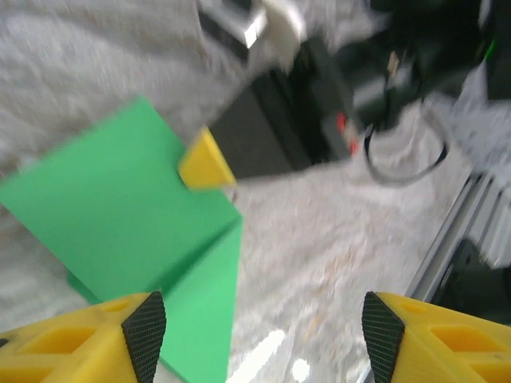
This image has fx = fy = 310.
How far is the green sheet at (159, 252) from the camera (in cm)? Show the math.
Physical size ≈ 15.3 cm
Edges: (67, 143), (230, 336)
Size in the image = √((230 − 67)² + (336 − 143)²) = 253 px
Distance = focal length × physical size ÷ size in the image = 310 × 15.3 ÷ 253 = 18.7 cm
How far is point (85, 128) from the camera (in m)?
0.24
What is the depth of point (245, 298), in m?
0.25
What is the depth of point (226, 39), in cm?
20.4
